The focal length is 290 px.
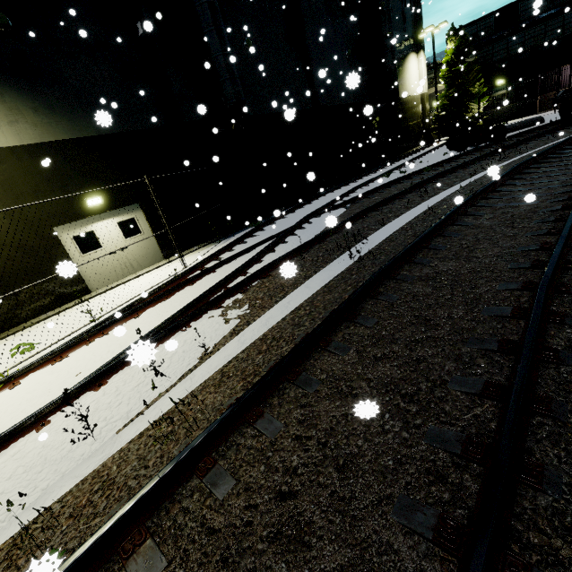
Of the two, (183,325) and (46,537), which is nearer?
(46,537)

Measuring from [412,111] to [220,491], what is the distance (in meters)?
36.7

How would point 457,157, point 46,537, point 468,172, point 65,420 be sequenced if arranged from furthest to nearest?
point 457,157 → point 468,172 → point 65,420 → point 46,537

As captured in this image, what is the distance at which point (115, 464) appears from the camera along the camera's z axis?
9.91ft

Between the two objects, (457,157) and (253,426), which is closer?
(253,426)

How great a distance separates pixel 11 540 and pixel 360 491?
3182mm

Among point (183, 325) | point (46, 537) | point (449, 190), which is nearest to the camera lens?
point (46, 537)

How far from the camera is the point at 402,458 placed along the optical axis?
2.21m

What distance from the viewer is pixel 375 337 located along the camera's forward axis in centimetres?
363

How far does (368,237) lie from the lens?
7.76m

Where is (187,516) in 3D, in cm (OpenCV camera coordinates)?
(-77, 181, 224)

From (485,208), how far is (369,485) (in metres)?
7.24

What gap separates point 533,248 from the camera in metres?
4.47

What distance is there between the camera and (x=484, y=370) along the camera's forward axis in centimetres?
272

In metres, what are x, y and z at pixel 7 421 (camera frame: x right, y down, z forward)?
(-3.98, 1.95, 4.10)

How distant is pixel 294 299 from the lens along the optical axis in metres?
5.55

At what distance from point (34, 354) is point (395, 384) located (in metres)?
7.52

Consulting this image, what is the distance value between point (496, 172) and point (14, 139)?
41.5ft

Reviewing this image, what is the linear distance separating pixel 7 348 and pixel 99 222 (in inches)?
196

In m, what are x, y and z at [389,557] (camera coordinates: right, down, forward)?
(0.62, 1.62, 1.71)

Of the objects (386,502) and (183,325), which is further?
(183,325)

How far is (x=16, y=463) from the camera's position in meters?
3.28

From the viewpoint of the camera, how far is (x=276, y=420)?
2842 mm
